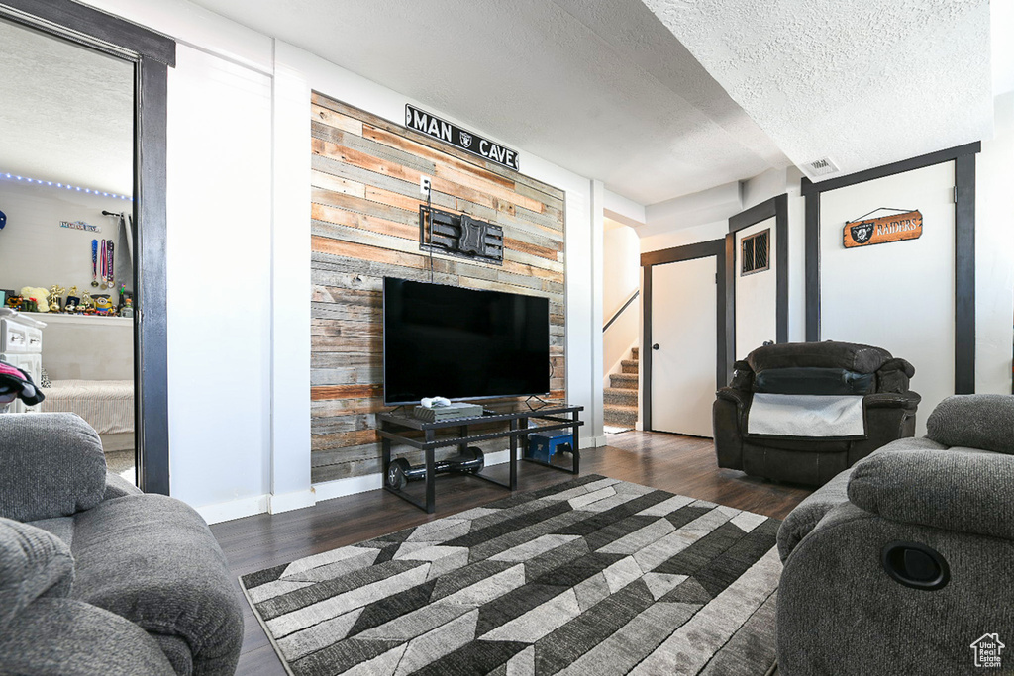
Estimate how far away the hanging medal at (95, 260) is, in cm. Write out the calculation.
Edges: (94, 239), (94, 286)
Actual size ≈ 22.5 cm
Size in the image = 286 − 239 = 47 px
Focal length ≈ 470 px
Depth = focal length × actual size / size in the image = 470 × 22.5 / 47 = 225.0 cm
